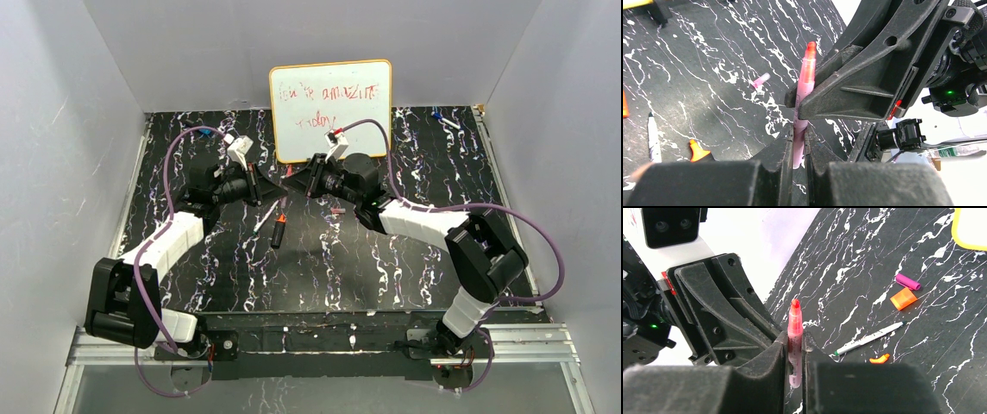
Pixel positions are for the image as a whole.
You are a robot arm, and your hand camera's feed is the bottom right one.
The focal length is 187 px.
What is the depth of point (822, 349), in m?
0.383
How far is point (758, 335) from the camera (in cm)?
15.5
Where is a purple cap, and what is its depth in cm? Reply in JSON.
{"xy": [907, 280], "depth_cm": 29.3}
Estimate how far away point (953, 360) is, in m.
0.227
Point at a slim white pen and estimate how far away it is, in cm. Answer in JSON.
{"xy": [869, 338], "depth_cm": 31.0}
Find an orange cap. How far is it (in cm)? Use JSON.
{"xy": [902, 298], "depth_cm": 28.7}
